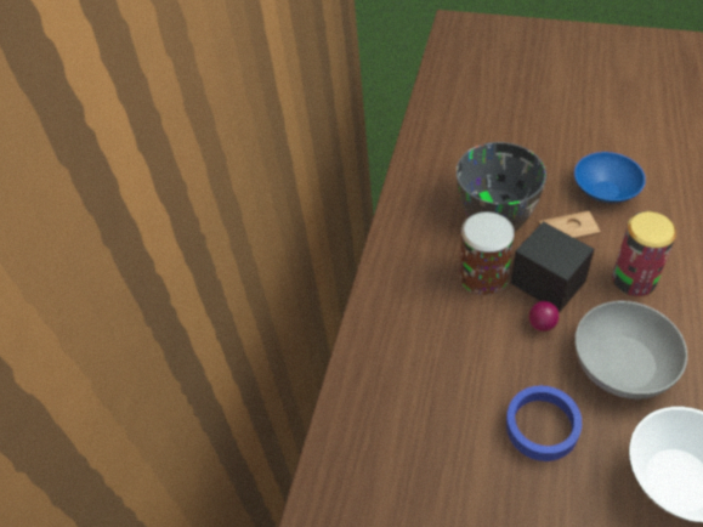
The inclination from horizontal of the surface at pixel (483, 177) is 74°.
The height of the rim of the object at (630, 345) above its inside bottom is 4 centimetres.
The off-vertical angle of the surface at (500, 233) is 90°.
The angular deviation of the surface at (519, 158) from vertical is 7°.
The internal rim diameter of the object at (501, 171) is 14 centimetres.
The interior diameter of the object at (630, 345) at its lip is 14 centimetres.
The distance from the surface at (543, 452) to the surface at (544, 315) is 20 centimetres.
